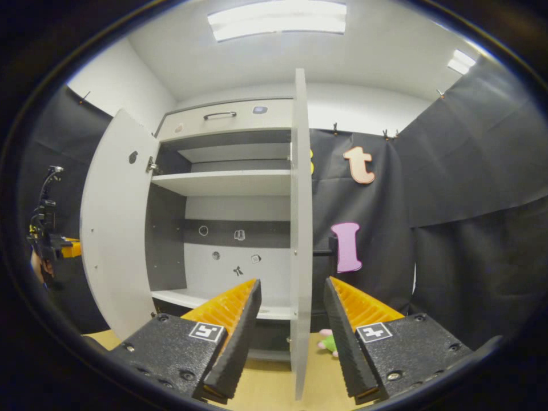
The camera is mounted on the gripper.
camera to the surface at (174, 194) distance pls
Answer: Approximately 28.6 inches.
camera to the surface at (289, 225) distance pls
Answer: Approximately 30.8 inches.
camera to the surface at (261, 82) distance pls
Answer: Approximately 67.1 inches.
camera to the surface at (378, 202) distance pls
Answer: Approximately 38.9 inches.
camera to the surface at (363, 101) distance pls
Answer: Approximately 59.9 inches.
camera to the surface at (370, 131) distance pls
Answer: Approximately 45.7 inches.
